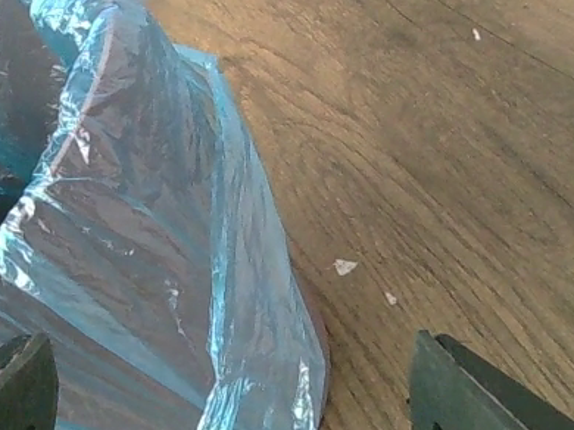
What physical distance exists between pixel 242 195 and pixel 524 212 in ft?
0.880

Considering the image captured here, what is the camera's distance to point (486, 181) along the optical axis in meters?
0.427

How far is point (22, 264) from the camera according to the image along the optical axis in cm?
14.3

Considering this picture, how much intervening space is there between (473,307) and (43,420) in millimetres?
336

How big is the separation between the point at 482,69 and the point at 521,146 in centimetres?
8.4

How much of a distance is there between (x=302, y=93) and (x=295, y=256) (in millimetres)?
170

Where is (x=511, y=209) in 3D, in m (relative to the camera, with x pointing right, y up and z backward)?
(0.151, 0.005, -0.409)

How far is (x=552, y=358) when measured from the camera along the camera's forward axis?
35.6cm

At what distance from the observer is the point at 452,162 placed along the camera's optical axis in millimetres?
444

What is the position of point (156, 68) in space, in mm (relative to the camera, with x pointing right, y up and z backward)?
(-44, 49, -186)

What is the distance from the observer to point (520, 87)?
456 millimetres

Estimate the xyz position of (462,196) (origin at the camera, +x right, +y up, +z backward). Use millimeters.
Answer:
(125, 14, -427)

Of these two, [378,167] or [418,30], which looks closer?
[378,167]

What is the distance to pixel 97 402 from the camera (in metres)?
0.161

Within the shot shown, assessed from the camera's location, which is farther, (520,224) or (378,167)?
(378,167)

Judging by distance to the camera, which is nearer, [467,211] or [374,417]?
[374,417]

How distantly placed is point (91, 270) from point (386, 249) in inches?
11.79

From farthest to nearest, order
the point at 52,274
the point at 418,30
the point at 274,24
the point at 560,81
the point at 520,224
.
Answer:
the point at 274,24, the point at 418,30, the point at 560,81, the point at 520,224, the point at 52,274

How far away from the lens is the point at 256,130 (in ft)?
1.759

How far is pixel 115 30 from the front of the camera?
0.178m

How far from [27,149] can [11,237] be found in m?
0.193

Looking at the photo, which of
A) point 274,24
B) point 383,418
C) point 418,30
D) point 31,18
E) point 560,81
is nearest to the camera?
point 31,18

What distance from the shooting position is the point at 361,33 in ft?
1.808
